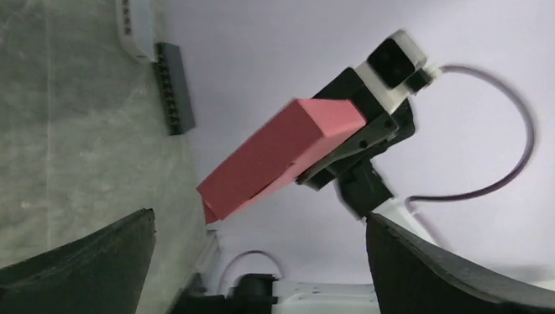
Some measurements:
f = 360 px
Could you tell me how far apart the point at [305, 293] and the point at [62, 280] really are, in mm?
508mm

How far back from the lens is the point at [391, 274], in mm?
115mm

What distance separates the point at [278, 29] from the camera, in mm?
777mm

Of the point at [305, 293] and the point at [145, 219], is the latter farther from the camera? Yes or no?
No

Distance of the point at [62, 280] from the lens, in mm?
82mm

